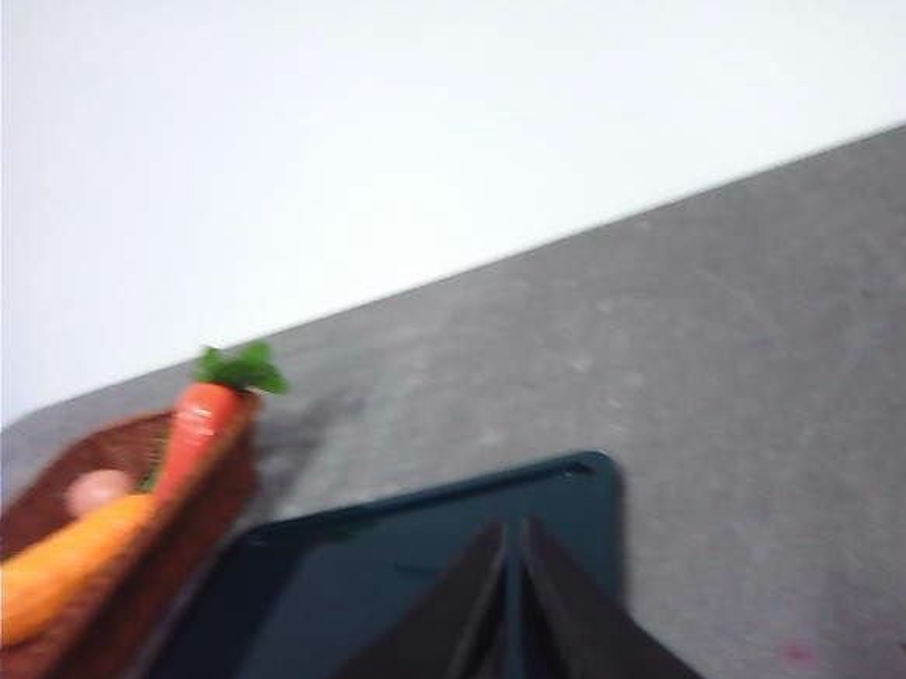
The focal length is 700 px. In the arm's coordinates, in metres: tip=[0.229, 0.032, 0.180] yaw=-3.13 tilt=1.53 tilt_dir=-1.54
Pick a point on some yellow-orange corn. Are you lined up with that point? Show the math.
Yellow-orange corn: at (42, 575)
Where the gripper would land, going straight down: below the picture
Error right in the picture ≈ -0.354 m
Error up in the picture ≈ 0.246 m
Picture right, in the arm's axes = (cos(yaw), sin(yaw)) = (cos(-3.13), sin(-3.13)) = (-1.000, -0.012)
Picture up, in the arm's axes = (-sin(yaw), cos(yaw)) = (0.012, -1.000)
Move = error right × picture right + error up × picture up = -0.354 × (-1.000, -0.012) + 0.246 × (0.012, -1.000) = (0.357, -0.242) m
New position = tip + move = (0.229, 0.032) + (0.357, -0.242) = (0.586, -0.210) m
Distance to move = √(0.357² + (-0.242)²) = 0.431 m
Lined up (within 0.02 m)? 0.431 ≥ 0.02, so no
